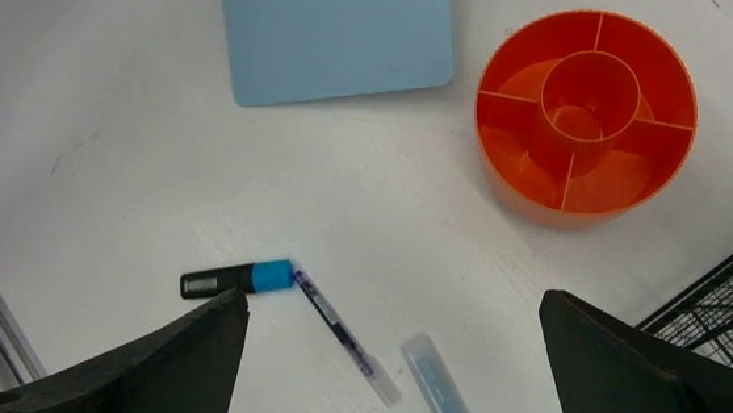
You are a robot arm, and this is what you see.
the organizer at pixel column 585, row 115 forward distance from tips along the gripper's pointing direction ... 10.2 inches
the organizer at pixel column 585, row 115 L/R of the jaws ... right
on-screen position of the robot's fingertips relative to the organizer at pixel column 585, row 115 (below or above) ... below
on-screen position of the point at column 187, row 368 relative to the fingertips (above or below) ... below
